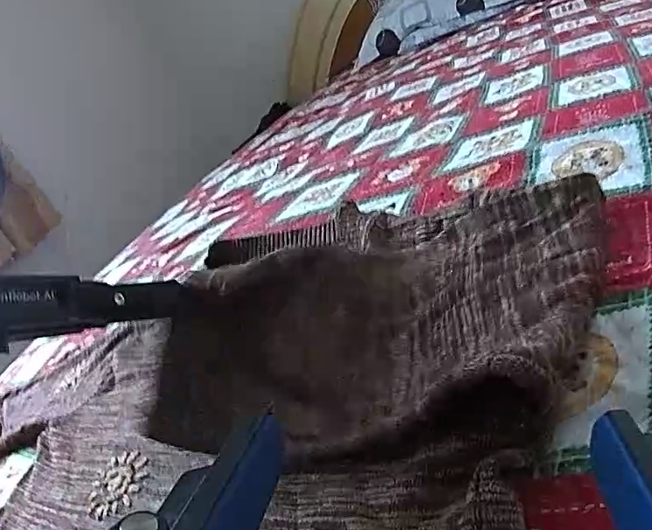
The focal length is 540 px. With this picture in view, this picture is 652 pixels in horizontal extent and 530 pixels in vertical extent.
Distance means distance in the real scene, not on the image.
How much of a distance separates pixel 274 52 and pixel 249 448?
1951 mm

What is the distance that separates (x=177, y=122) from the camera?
6.909ft

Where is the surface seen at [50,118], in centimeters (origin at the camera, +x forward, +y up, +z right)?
(163.0, 49.2, -97.3)

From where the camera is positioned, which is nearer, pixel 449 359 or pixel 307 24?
pixel 449 359

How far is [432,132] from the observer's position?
0.54 meters

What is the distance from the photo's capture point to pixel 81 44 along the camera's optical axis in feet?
5.79

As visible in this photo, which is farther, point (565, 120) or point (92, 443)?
point (565, 120)

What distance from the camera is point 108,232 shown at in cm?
174.7

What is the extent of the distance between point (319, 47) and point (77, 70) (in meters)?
0.91

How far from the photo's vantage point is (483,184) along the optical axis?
365 millimetres

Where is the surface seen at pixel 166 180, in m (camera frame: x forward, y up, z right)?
(2.002, 0.321, -0.626)

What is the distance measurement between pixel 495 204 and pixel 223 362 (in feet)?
0.54

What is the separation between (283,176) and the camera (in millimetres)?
736

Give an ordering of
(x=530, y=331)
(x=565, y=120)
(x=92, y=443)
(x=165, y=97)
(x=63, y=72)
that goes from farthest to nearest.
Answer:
(x=165, y=97)
(x=63, y=72)
(x=565, y=120)
(x=92, y=443)
(x=530, y=331)

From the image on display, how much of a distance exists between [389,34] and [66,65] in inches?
46.88

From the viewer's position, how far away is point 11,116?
59.12 inches

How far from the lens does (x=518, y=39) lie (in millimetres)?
797

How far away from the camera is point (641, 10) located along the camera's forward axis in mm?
626

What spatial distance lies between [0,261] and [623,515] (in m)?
1.67

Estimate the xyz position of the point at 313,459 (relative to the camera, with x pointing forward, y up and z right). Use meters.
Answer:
(0.208, -0.078, -0.007)

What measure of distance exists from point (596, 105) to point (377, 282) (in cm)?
27.6

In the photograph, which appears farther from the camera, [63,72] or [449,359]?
[63,72]

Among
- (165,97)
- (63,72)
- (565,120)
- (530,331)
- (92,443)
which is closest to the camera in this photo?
(530,331)
